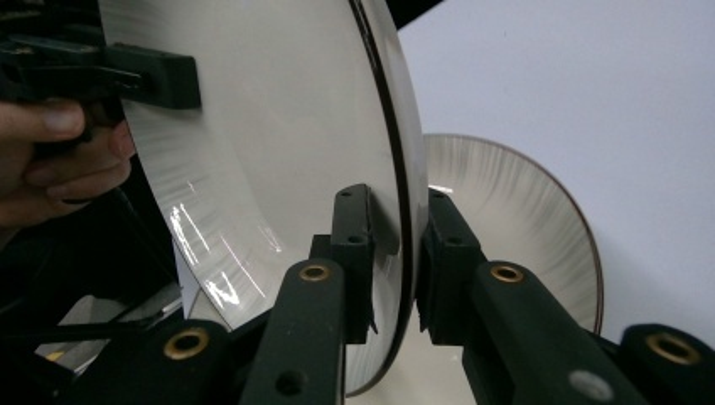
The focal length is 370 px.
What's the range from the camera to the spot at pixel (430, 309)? 77 millimeters
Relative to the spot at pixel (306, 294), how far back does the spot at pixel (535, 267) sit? 83 millimeters
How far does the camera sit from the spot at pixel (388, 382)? 152 millimeters
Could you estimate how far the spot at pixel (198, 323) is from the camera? 60 millimeters
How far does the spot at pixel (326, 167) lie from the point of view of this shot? 131 millimeters
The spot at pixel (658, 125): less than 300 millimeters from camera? yes
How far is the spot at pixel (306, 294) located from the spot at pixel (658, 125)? 228 millimeters
